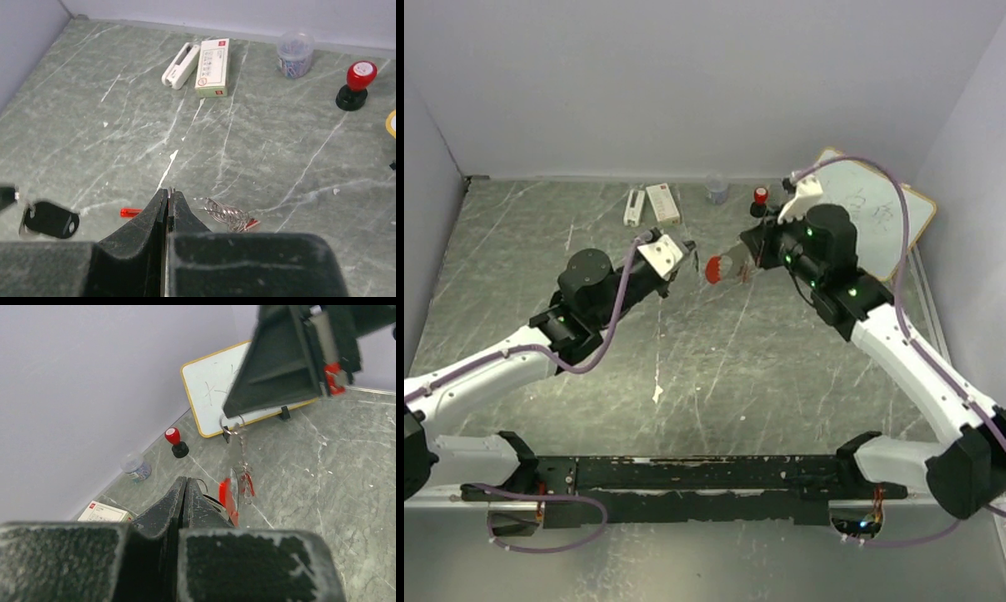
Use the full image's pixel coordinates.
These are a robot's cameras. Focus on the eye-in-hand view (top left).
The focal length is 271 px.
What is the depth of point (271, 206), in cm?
40.4
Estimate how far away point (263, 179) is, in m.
0.424
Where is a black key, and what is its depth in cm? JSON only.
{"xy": [52, 220], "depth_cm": 18.3}
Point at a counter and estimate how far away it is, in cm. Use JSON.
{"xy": [93, 124], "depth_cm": 57.7}
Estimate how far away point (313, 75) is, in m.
0.472
